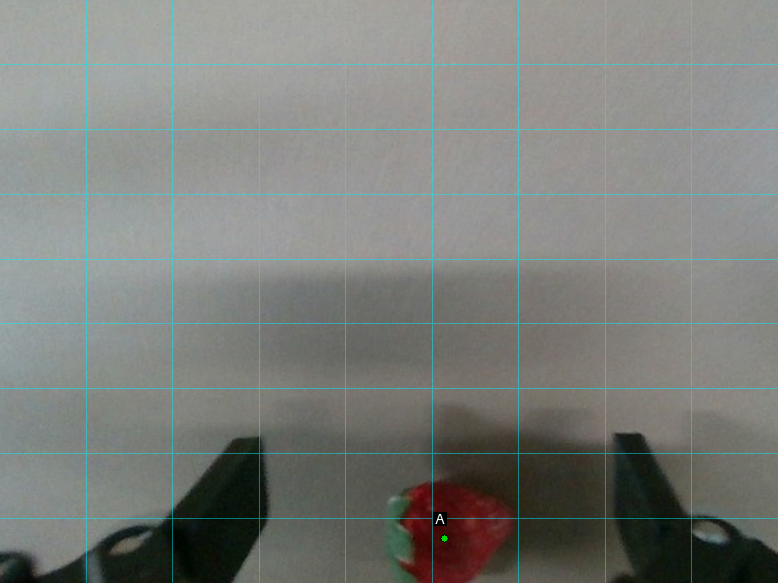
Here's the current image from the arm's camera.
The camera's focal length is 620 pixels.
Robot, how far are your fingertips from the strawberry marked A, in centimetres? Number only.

2.9

